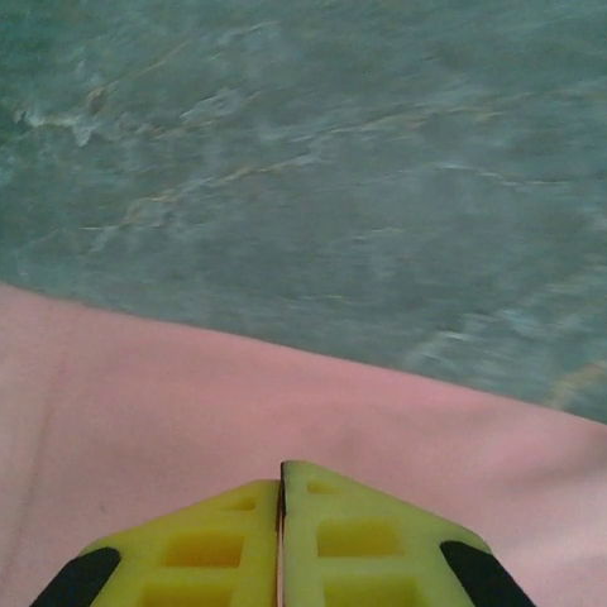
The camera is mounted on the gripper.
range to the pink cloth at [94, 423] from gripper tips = 6.0 cm
